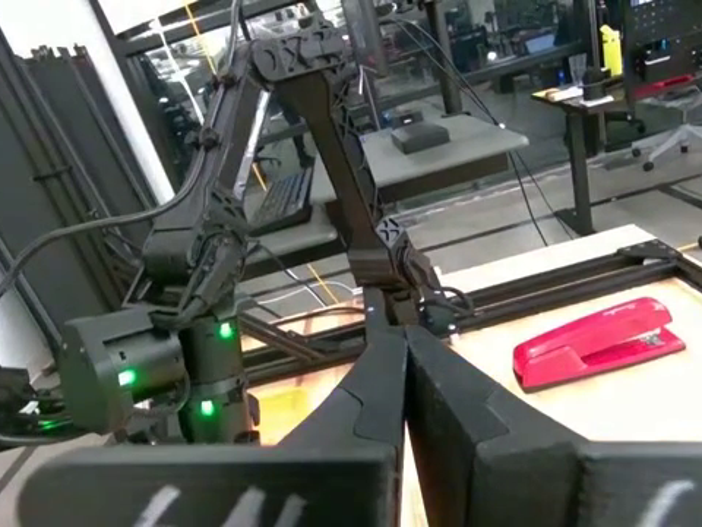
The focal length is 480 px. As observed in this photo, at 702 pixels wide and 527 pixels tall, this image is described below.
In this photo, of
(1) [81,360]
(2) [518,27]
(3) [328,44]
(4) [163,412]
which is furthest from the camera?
(2) [518,27]

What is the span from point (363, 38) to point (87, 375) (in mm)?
933

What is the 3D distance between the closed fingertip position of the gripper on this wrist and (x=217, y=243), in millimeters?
273

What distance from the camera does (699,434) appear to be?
1.328 feet

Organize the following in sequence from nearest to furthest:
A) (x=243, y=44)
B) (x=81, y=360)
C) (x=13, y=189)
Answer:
(x=81, y=360) < (x=243, y=44) < (x=13, y=189)

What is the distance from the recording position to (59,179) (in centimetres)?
55.7

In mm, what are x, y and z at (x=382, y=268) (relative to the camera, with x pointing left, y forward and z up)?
(-40, 601, -6)

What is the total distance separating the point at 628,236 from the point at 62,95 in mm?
3075

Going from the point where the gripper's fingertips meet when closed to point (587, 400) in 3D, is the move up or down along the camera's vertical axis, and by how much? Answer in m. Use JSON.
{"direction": "down", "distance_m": 0.121}

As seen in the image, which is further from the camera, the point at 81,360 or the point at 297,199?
the point at 297,199

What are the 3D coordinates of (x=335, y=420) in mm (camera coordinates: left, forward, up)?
(2, 63, -21)

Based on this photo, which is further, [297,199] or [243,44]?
[297,199]

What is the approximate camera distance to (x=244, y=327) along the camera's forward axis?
2.104ft

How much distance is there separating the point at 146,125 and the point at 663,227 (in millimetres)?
3302

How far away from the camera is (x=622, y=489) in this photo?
0.03 m

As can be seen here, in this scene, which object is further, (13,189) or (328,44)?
(13,189)

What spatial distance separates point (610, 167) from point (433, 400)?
3845 mm

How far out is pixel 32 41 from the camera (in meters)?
2.77

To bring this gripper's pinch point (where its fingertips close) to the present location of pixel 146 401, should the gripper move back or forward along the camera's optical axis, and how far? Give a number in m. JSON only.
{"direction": "forward", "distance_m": 0.228}

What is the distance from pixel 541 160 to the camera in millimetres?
3558

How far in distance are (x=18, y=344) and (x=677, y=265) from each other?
10.330ft

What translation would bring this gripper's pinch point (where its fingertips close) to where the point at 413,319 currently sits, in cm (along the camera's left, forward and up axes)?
(-7.1, 53.1, -5.8)

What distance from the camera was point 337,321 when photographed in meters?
0.76

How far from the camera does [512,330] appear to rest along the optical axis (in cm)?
61.8

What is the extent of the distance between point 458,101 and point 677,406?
1146 mm

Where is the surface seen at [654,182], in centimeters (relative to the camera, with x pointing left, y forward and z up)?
(-193.9, 295.7, 51.8)

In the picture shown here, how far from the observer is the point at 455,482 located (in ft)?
0.22
